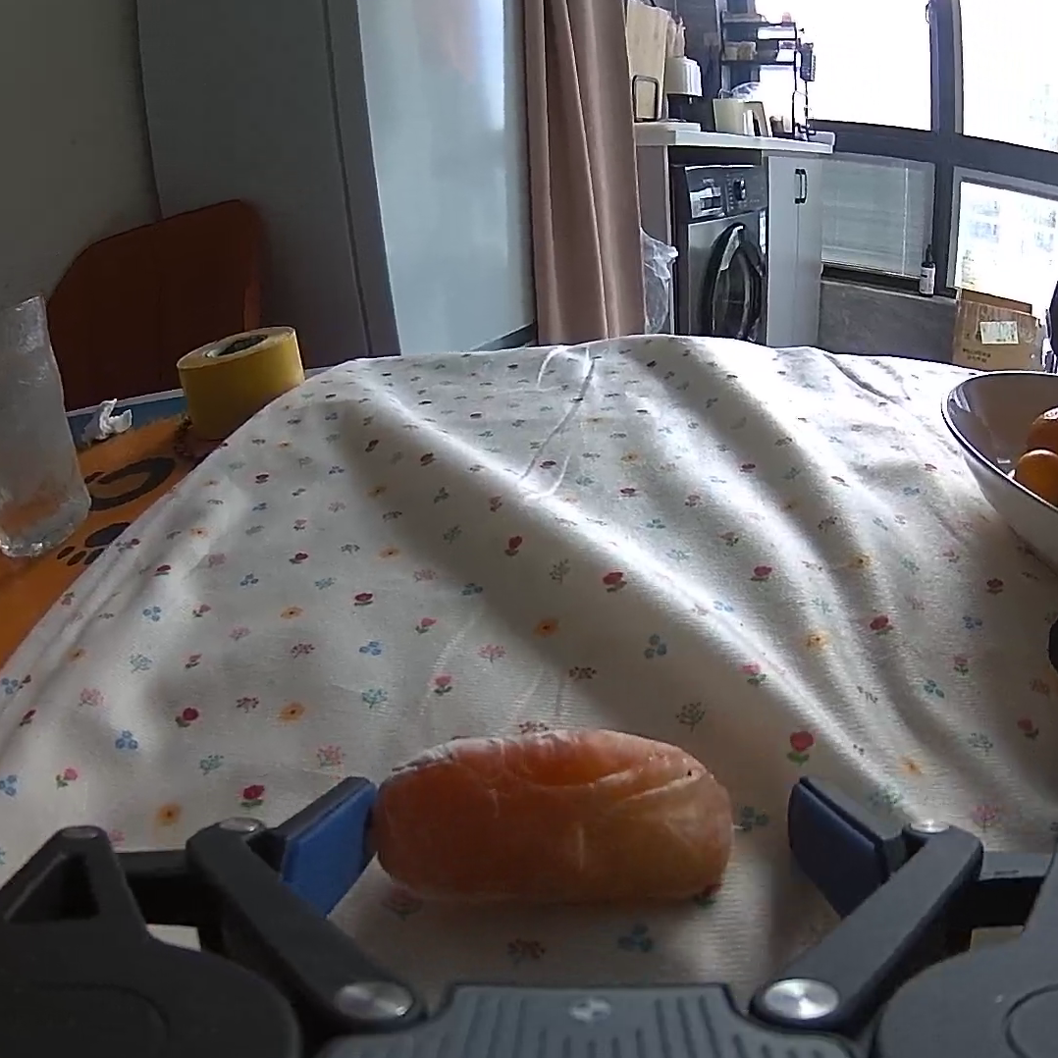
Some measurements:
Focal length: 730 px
To approach the yellow tape roll from the side facing the stubby orange carrot chunk, do I come in from the left or right, in the camera view? -> right
If you edit the photo so the yellow tape roll and the stubby orange carrot chunk trade places, would the yellow tape roll then be on the left or right of the stubby orange carrot chunk? -> right
For a time-of-flight sensor at the lens, would the yellow tape roll or the stubby orange carrot chunk return its echo earlier? Answer the stubby orange carrot chunk or the yellow tape roll. -> the stubby orange carrot chunk
If the image were mistakenly rotated 180 degrees, which side of centre would the flowery cloth @ (751, 557) land on, left or right? -> left
Compared with the yellow tape roll, does the stubby orange carrot chunk need the focus ring turned more toward infinity? -> no
